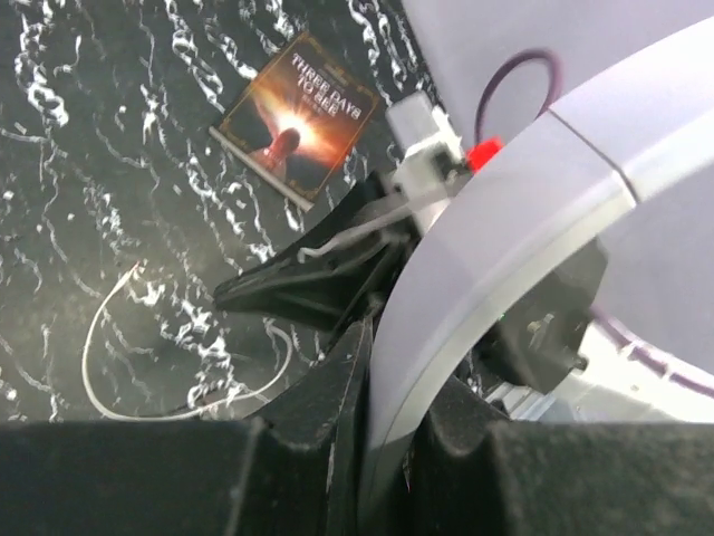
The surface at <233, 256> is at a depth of 0.549 m.
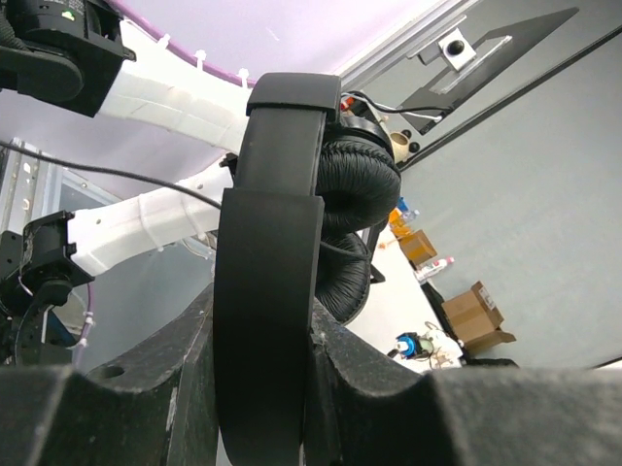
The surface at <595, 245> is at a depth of 2.367 m.
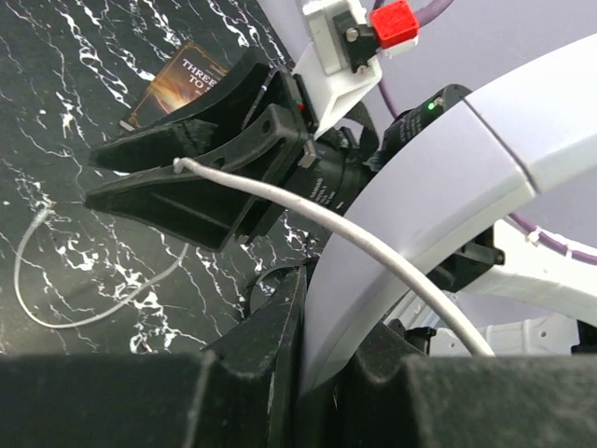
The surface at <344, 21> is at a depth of 0.183 m.
